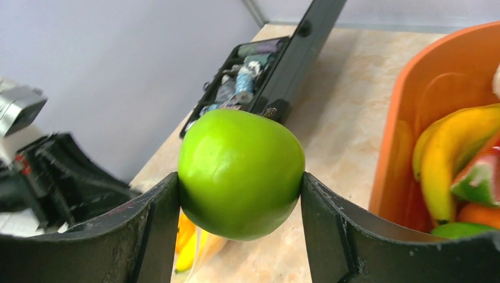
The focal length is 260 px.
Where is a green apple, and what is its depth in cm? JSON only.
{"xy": [242, 160], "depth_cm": 11.9}
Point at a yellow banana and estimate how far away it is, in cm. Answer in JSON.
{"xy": [464, 131], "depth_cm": 27.1}
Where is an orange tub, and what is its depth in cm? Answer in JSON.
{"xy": [443, 82], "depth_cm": 28.2}
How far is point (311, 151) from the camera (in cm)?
47.9
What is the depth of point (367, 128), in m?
0.440
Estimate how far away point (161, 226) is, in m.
0.100
